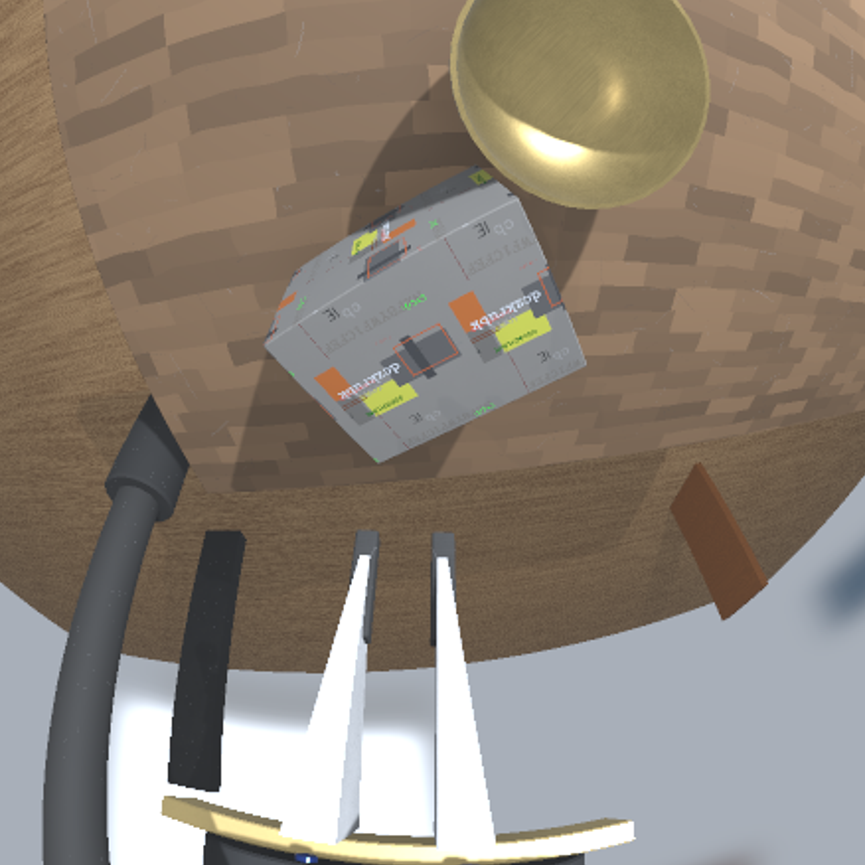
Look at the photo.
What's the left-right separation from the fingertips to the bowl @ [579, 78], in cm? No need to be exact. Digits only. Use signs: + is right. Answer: +10
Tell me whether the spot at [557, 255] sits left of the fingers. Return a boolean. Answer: false
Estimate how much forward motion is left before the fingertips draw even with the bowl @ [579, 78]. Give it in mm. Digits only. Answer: 215
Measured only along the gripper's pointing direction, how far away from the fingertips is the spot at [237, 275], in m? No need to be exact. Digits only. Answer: 0.19
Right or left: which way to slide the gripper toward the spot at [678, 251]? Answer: right
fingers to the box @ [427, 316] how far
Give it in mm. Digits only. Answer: 112
